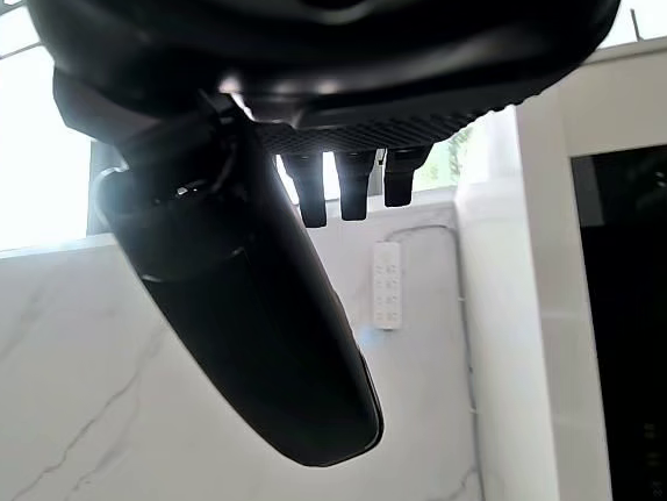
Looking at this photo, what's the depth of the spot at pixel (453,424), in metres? Around 0.745 metres.
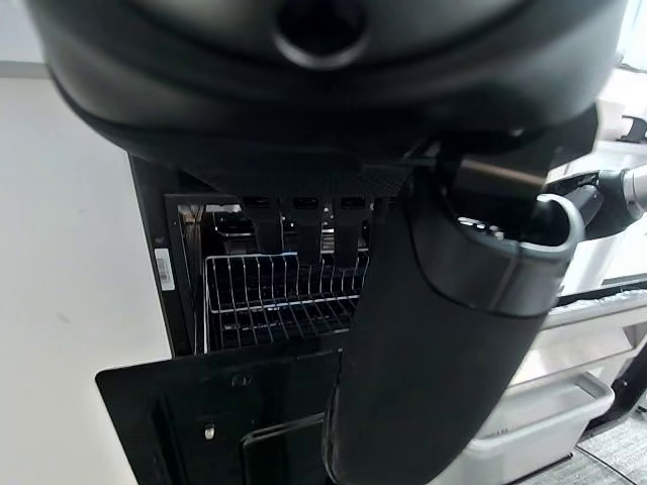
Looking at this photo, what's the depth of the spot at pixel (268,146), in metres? Around 0.060 metres.
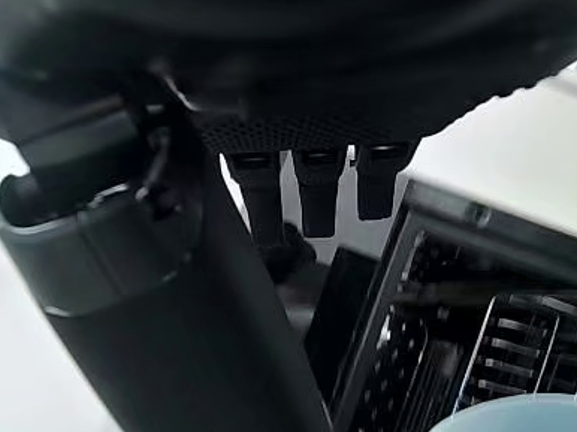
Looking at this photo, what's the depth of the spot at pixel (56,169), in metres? Around 0.055 metres.
